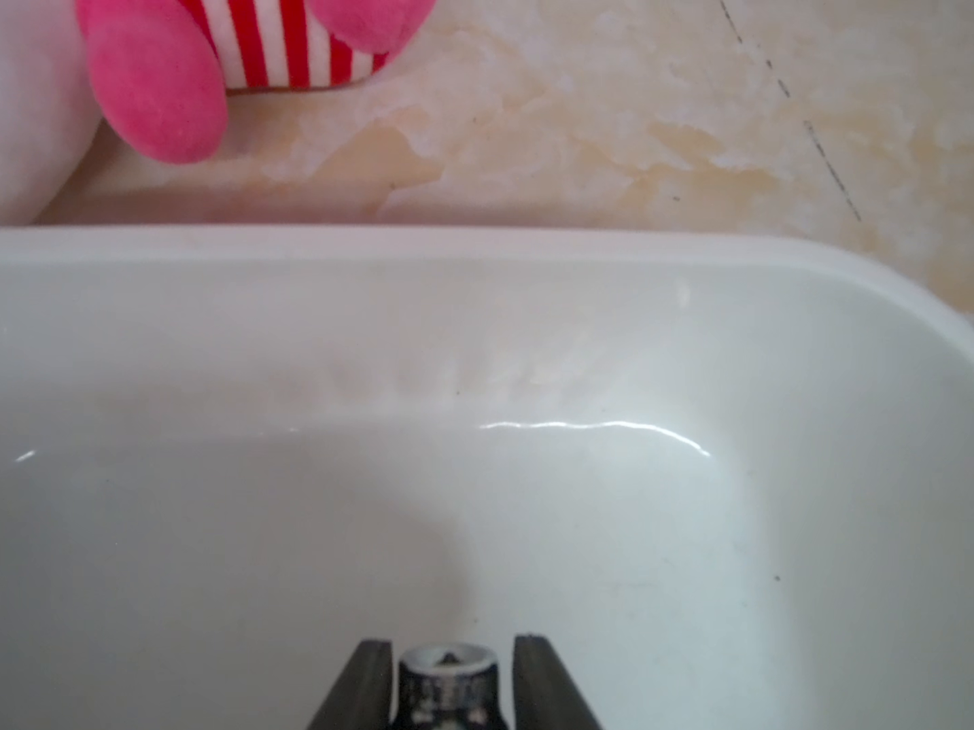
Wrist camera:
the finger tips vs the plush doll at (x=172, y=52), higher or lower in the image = lower
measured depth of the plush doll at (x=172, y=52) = 105 mm
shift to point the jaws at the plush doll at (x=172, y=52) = left 63 mm / up 108 mm
